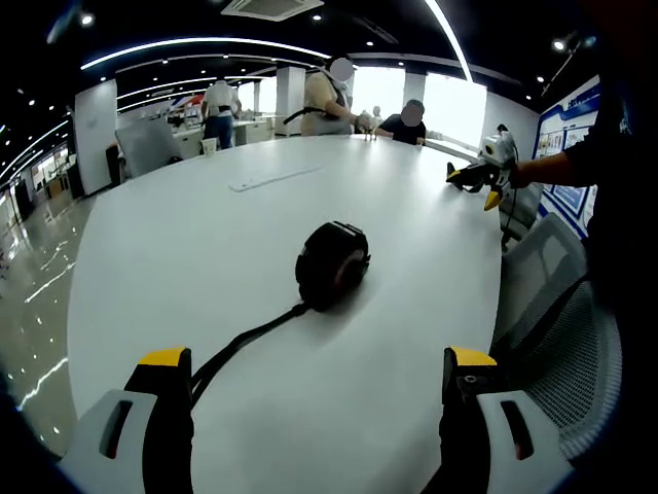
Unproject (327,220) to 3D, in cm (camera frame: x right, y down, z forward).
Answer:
(0.8, -5.5, 43.1)

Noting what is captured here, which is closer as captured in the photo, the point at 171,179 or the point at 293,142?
the point at 171,179

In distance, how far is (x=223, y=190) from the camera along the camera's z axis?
21.64 inches

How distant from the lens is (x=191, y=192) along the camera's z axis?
0.54 m

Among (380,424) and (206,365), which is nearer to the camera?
(380,424)

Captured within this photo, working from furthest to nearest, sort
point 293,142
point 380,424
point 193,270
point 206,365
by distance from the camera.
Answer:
point 293,142, point 193,270, point 206,365, point 380,424

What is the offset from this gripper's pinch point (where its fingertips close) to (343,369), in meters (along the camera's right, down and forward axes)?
(0.018, 0.066, 0.081)

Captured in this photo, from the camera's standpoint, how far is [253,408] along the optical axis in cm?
15.6

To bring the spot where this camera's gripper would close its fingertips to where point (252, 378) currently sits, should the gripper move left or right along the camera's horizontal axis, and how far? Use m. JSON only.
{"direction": "left", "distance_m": 0.075}

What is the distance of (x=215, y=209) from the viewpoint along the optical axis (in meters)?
0.46

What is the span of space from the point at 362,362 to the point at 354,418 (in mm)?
63

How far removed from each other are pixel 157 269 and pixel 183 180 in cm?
50.6

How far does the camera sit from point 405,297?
27.7 cm

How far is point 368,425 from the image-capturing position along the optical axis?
147mm

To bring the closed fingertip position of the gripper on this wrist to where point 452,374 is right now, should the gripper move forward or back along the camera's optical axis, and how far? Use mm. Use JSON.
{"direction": "back", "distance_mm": 39}

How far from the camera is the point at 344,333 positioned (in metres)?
0.23

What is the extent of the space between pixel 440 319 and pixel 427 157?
126.2cm

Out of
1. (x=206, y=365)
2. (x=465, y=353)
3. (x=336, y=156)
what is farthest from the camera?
(x=336, y=156)

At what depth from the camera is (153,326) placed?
8.14 inches

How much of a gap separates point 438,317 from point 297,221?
0.999 feet

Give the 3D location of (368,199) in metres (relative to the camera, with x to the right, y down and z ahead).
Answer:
(0.115, -0.125, 0.535)

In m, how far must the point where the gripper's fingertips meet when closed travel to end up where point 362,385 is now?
0.11

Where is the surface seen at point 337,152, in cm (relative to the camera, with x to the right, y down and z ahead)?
(7.1, -47.0, 99.5)

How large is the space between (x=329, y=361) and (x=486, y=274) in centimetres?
32.6

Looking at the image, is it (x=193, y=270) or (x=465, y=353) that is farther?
(x=193, y=270)

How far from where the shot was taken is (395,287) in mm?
291

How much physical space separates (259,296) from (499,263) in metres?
0.46
